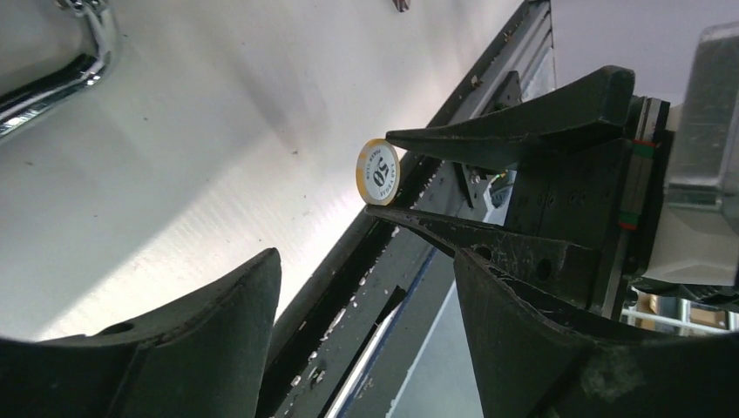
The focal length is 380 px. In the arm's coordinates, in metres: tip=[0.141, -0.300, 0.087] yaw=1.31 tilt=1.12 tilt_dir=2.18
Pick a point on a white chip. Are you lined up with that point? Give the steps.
White chip: pixel (378, 163)
Going straight down, the gripper lands at: (246, 233)
Gap right in the image: about 0.060 m
Gap up in the image: about 0.037 m
Image right, in the arm's axes = (cos(yaw), sin(yaw)) = (cos(1.31), sin(1.31)) = (0.258, 0.966)
Image up, in the arm's axes = (-sin(yaw), cos(yaw)) = (-0.966, 0.258)
Move = gap right * image right + gap up * image up = 0.060 * (0.258, 0.966) + 0.037 * (-0.966, 0.258) = (-0.020, 0.068) m
New position = tip + move = (0.141, -0.300) + (-0.020, 0.068) = (0.121, -0.232) m
Length of the move = sqrt((-0.020)^2 + 0.068^2) = 0.071 m
Lined up (within 0.02 m)? 0.071 >= 0.02, so no
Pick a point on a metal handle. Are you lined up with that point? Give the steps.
Metal handle: pixel (42, 95)
Going straight down, the gripper lands at: (246, 233)
Gap right in the image: about -0.081 m
Gap up in the image: about 0.059 m
Image right, in the arm's axes = (cos(yaw), sin(yaw)) = (cos(1.31), sin(1.31)) = (0.258, 0.966)
Image up, in the arm's axes = (-sin(yaw), cos(yaw)) = (-0.966, 0.258)
Move = gap right * image right + gap up * image up = -0.081 * (0.258, 0.966) + 0.059 * (-0.966, 0.258) = (-0.078, -0.063) m
New position = tip + move = (0.141, -0.300) + (-0.078, -0.063) = (0.063, -0.363) m
Length of the move = sqrt((-0.078)^2 + (-0.063)^2) = 0.100 m
Lined up (within 0.02 m)? 0.100 >= 0.02, so no
